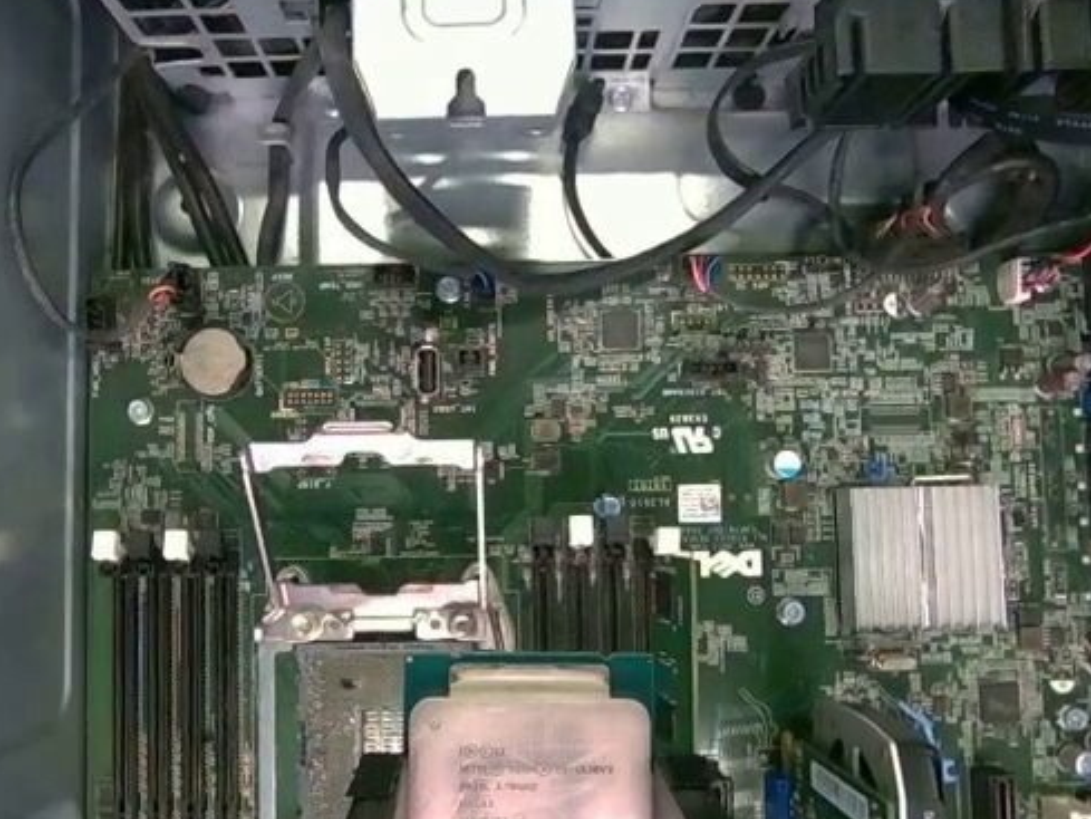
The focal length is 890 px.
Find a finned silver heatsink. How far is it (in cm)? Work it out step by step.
Pixel: (920, 547)
Edges: (842, 557), (1002, 557)
Span in pixels = 1002 - 842 = 160 px
True span ≈ 4.7 cm
Depth = focal length * true span / span in pixels = 890 * 4.7 / 160 = 26.1 cm
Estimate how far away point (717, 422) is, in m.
0.267
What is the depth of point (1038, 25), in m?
0.197
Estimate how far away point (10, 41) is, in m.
0.232
